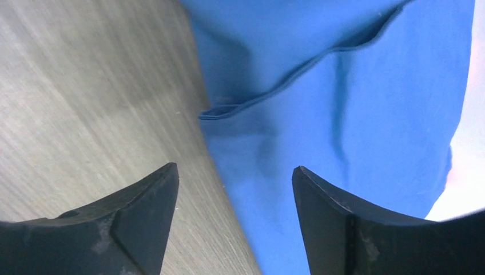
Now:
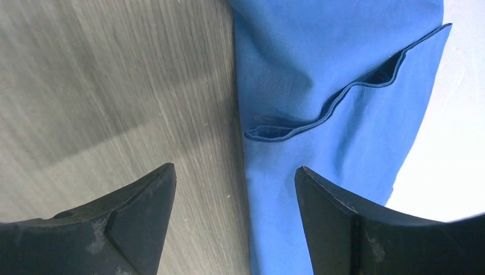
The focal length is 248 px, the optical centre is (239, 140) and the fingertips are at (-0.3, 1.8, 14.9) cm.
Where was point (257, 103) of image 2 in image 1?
[215, 85]
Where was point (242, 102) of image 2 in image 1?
[206, 86]
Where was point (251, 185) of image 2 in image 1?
[219, 168]
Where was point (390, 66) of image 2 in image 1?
[382, 25]
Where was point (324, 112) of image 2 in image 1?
[280, 83]
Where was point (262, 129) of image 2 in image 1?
[219, 108]
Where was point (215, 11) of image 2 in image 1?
[165, 2]
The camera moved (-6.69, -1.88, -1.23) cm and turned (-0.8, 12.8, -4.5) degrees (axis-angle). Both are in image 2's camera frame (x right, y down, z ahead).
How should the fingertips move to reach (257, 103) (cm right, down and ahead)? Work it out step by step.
In image 1: (215, 85)
Lens distortion: small
With the camera's turn undone = (215, 85) rotated by (0.8, -12.8, 4.5) degrees = (162, 75)
Disparity in x = 162 - 257 = -95 px
Pixels from centre = 162 - 239 = -77 px
Depth = (focal length · move right - pixels from centre · move ahead) / disparity = (248 · (-6.69) - (-77) · (-1.23)) / (-95) = (-1659.12 - 94.71) / (-95) = -1753.83 / (-95) = 18.5 cm
Right of the camera = (x - centre x) · depth / focal length = (257 - 239) · 18.5 / 248 = 1.3 cm
Down from the camera = (y - centre y) · depth / focal length = (103 - 140) · 18.5 / 248 = -2.8 cm
From the fingertips = (right, down, depth) - fingertips = (1.3, -2.8, 18.5) - (-0.3, 1.8, 14.9) = (1.6, -4.6, 3.6) cm
Would the fingertips close on that exact spot? no
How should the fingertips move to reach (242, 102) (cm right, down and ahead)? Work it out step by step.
In image 1: (206, 86)
Lens distortion: small
With the camera's turn undone = (206, 86) rotated by (0.8, -12.8, 4.5) degrees = (152, 74)
Disparity in x = 152 - 242 = -90 px
Pixels from centre = 152 - 239 = -87 px
Depth = (focal length · move right - pixels from centre · move ahead) / disparity = (248 · (-6.69) - (-87) · (-1.23)) / (-90) = (-1659.12 - 107.01) / (-90) = -1766.13 / (-90) = 19.6 cm
Right of the camera = (x - centre x) · depth / focal length = (242 - 239) · 19.6 / 248 = 0.2 cm
Down from the camera = (y - centre y) · depth / focal length = (102 - 140) · 19.6 / 248 = -3.0 cm
From the fingertips = (right, down, depth) - fingertips = (0.2, -3.0, 19.6) - (-0.3, 1.8, 14.9) = (0.5, -4.8, 4.7) cm
Would the fingertips close on that exact spot? no
